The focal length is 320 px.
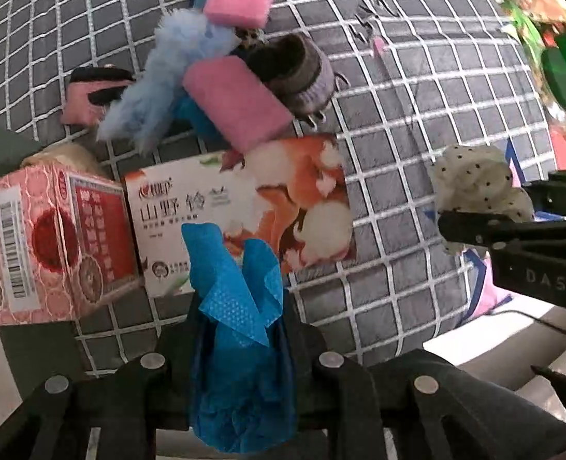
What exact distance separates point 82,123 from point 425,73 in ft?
1.113

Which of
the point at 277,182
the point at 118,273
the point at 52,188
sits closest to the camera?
the point at 52,188

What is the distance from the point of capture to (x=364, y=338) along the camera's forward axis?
0.274m

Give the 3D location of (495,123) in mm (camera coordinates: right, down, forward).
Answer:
(253, -119, 296)

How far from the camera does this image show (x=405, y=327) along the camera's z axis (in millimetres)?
278

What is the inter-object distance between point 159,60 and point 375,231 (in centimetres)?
23.1

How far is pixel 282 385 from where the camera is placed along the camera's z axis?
7.9cm

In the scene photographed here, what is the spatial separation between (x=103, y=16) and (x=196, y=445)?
1067 millimetres

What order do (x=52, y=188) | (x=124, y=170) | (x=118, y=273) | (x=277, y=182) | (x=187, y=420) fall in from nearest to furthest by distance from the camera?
1. (x=187, y=420)
2. (x=52, y=188)
3. (x=118, y=273)
4. (x=277, y=182)
5. (x=124, y=170)

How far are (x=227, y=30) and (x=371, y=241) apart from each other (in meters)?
0.216

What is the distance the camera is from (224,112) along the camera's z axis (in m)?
0.194

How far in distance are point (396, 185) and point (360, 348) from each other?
0.506 ft

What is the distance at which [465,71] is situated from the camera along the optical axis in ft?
0.954

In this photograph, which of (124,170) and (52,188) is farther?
(124,170)

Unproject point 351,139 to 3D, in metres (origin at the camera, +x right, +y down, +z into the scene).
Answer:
(0.065, -0.083, 0.281)

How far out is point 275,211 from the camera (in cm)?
20.8

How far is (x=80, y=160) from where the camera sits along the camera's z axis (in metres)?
0.217

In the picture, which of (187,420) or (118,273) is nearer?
(187,420)

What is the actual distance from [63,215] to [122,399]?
0.104 m

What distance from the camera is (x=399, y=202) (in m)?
0.286

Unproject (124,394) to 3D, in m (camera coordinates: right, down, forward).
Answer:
(-0.035, 0.039, 0.060)

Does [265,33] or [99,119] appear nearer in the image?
[99,119]

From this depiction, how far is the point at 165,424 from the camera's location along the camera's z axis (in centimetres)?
6.1
